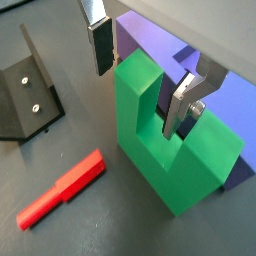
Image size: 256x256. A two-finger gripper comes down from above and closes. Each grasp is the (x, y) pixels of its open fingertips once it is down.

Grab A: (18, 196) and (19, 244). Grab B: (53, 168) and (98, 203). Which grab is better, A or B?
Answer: B

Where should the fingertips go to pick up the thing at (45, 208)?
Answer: [[60, 173], [74, 211]]

